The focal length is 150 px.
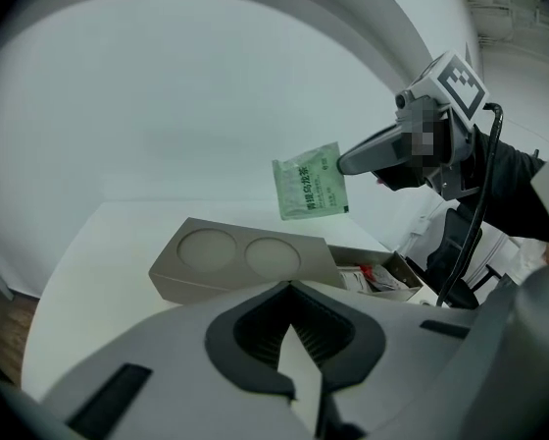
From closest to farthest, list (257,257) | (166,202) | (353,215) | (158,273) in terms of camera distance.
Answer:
(158,273), (257,257), (166,202), (353,215)

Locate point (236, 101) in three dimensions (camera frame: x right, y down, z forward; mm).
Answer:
(-101, -293, 304)

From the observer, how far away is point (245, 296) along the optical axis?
0.083 metres

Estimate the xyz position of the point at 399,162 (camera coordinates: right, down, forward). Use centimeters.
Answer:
(12.1, -5.5, 10.8)

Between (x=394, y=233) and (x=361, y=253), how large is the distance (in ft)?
4.223

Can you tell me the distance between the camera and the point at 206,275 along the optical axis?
15.7 centimetres

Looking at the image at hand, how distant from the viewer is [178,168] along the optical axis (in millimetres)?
348

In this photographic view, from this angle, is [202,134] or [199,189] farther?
[199,189]

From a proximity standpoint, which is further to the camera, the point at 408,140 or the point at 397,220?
the point at 397,220

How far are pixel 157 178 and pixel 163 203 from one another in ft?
0.231

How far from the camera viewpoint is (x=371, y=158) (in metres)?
0.122

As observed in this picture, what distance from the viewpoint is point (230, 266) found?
176mm

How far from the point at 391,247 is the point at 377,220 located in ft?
2.469

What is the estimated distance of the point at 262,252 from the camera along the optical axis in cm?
20.8

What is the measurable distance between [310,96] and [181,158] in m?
0.401

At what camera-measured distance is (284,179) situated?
18.6cm

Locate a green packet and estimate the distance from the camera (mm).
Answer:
(309,182), 170 mm

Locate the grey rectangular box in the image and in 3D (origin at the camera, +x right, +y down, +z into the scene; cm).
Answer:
[174,279], at (-10.8, 6.5, 14.2)

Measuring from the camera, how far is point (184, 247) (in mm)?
182
